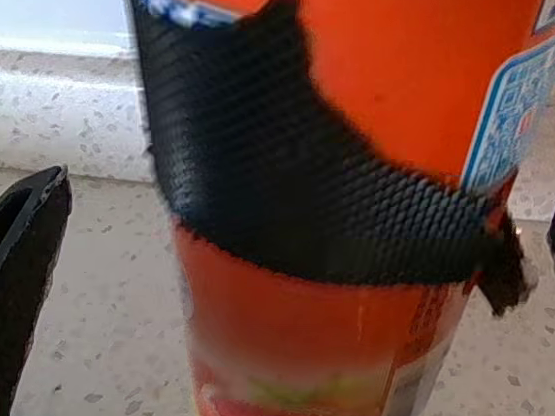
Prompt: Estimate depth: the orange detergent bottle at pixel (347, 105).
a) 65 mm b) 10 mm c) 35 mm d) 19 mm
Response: a) 65 mm

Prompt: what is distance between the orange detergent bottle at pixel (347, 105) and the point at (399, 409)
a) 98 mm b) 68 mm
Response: b) 68 mm

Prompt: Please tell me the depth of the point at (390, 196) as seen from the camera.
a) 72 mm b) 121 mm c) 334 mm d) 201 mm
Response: a) 72 mm

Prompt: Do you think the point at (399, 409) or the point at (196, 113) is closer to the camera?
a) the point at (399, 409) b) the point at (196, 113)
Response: b) the point at (196, 113)

